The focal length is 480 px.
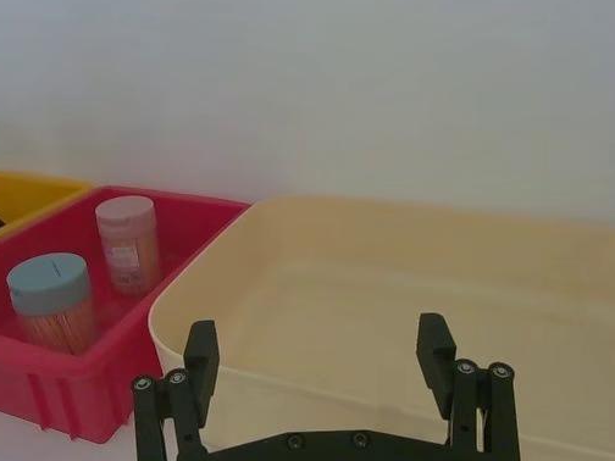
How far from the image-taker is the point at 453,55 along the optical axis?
383 millimetres

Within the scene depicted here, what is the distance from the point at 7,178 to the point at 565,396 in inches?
22.48

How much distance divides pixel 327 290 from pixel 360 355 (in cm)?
8.7

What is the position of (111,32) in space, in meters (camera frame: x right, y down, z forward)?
(-0.186, -0.188, 0.448)

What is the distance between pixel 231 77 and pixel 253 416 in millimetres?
317

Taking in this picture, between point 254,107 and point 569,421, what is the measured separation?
0.353 m

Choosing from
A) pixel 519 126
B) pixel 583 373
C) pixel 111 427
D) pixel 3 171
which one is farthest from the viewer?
pixel 3 171

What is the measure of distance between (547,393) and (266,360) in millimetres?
203

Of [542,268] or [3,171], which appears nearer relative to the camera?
[542,268]

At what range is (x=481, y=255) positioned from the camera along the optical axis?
436mm

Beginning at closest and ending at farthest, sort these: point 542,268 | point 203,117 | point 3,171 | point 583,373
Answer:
point 583,373 < point 542,268 < point 203,117 < point 3,171

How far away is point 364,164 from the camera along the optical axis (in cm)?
44.4

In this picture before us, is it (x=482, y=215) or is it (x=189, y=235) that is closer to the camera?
(x=482, y=215)

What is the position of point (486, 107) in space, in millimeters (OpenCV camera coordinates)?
(146, -101, 394)

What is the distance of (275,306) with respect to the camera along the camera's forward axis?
1.399 ft

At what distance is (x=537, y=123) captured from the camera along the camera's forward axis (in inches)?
15.30

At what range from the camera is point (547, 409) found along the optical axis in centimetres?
32.6

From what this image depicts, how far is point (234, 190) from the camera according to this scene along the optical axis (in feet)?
1.612

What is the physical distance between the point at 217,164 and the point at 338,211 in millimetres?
133

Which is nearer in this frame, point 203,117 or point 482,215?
point 482,215

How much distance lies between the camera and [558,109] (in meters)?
0.380

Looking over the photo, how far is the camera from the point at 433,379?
158 mm

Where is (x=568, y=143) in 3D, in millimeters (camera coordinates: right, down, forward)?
(211, -71, 389)
